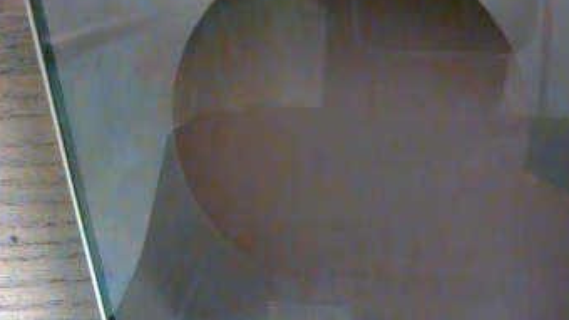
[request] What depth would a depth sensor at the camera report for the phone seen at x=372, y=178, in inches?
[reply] 2.8 in.
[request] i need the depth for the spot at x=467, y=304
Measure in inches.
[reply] 2.9 in.
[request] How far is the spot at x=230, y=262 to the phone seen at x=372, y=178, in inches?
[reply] 0.9 in.
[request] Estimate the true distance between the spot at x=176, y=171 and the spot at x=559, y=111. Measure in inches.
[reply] 2.0 in.
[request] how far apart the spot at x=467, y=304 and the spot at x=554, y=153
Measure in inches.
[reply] 1.0 in.
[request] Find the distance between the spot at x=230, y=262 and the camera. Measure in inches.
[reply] 3.1 in.
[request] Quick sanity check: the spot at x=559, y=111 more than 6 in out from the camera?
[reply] No.
